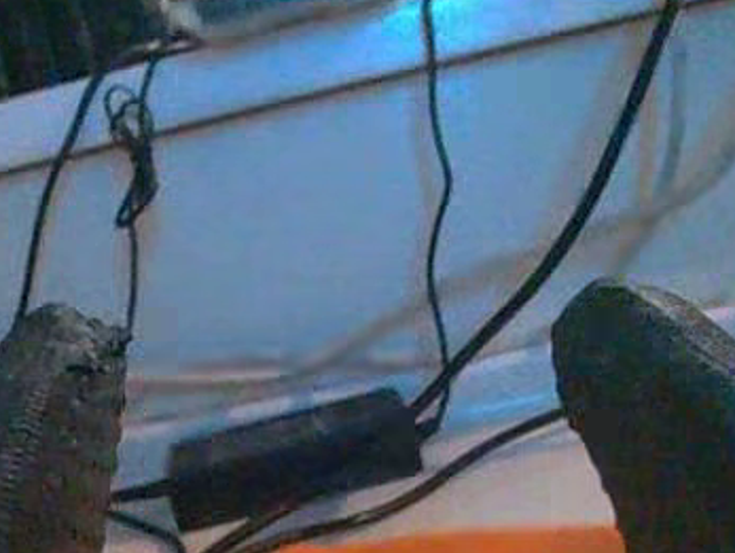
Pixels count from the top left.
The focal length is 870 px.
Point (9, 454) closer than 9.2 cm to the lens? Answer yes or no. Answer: yes
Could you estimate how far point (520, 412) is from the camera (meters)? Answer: 0.461 m
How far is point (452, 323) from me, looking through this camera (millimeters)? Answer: 453 mm
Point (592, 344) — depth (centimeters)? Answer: 10.1 cm
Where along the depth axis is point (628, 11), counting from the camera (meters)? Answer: 0.419 m
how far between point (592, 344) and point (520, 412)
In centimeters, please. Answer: 37.0 cm
